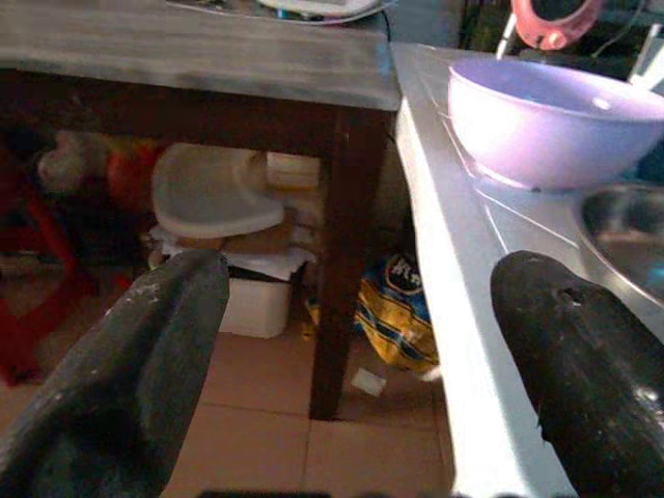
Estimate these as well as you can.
range to the spot at (276, 185) (cm):
105.1
camera range to the spot at (70, 222) (cm):
109.0
camera-nearest of the spot at (628, 278) and the spot at (489, 257):
spot at (628, 278)
the spot at (521, 76) camera depth (cm):
33.0
shallower of the spot at (60, 94) and the spot at (628, 347):
spot at (628, 347)
